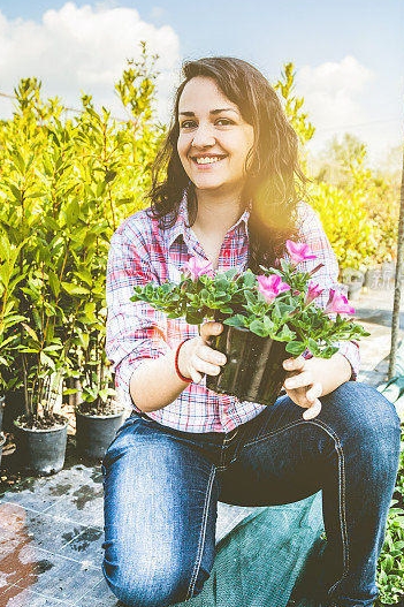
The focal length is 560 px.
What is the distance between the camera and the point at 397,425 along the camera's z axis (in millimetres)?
1450

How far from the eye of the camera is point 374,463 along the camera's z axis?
53.4 inches

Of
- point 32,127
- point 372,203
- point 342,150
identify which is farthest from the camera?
point 342,150

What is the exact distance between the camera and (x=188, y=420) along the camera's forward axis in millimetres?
1533

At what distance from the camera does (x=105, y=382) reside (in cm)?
295

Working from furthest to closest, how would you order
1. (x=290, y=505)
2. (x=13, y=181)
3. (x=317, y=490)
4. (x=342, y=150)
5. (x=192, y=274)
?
(x=342, y=150), (x=13, y=181), (x=290, y=505), (x=317, y=490), (x=192, y=274)

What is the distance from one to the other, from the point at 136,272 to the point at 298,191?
1.91 ft

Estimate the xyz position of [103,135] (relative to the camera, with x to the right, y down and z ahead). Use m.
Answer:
(-0.55, -0.94, 3.11)

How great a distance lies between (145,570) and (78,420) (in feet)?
5.68

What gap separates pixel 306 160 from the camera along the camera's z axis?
444 centimetres

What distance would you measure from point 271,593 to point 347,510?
0.43 metres

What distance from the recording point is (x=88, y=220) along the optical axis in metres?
2.63

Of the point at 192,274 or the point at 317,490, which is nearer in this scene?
the point at 192,274

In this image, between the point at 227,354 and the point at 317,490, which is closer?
the point at 227,354

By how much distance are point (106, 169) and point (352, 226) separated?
5.36 metres

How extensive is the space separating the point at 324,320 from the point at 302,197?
0.77 metres

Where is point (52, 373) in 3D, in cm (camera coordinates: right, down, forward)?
(-72, 34, 275)

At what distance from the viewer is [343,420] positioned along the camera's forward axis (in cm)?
140

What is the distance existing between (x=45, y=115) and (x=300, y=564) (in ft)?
13.0

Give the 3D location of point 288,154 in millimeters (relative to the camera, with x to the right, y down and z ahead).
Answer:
(271, -467, 1729)

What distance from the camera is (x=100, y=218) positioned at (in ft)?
8.96

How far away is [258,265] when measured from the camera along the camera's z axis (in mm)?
1676

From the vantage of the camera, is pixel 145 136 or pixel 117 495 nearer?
pixel 117 495
